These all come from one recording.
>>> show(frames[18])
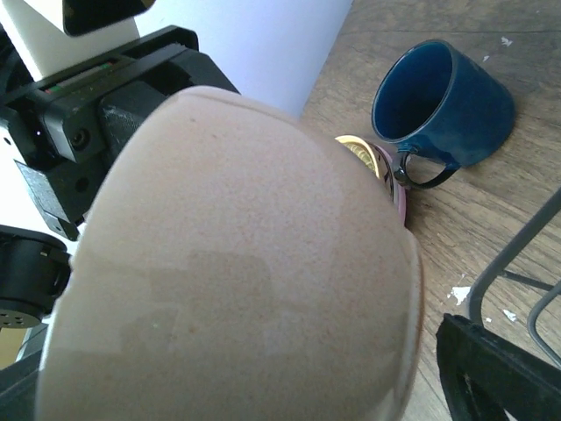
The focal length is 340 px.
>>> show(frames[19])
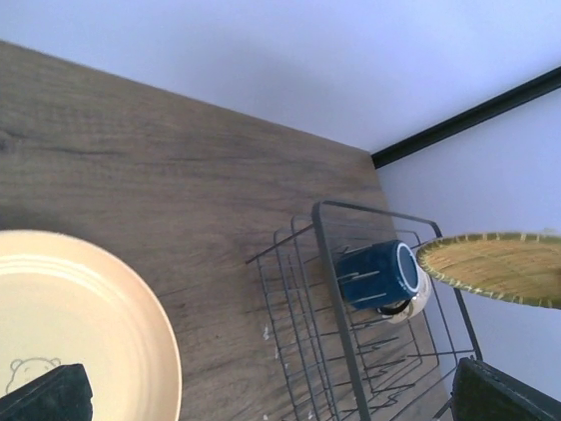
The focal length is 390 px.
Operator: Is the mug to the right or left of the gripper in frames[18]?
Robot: right
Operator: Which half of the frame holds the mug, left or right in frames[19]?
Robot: right
